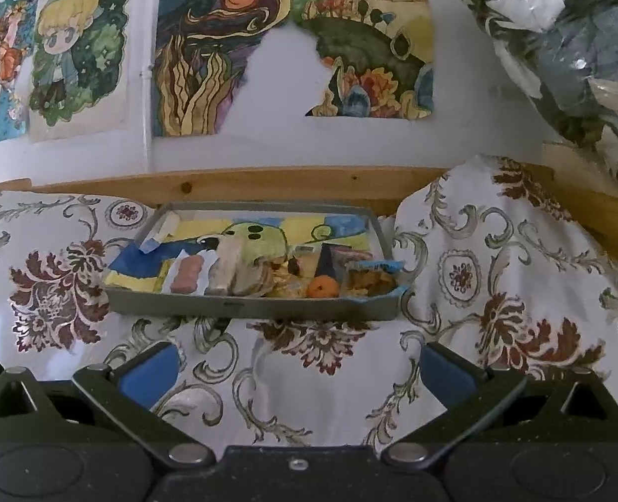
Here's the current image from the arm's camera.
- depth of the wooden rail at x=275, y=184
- 24.3 inches
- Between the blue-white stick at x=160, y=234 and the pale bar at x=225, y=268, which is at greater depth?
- the blue-white stick
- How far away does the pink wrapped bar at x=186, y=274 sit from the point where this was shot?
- 17.3 inches
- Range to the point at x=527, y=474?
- 1.8 inches
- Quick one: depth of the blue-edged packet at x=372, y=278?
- 16.5 inches
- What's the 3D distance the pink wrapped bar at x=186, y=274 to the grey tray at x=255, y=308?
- 4.0 inches
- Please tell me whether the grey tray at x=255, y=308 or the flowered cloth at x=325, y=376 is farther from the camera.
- the grey tray
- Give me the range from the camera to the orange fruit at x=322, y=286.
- 16.2 inches
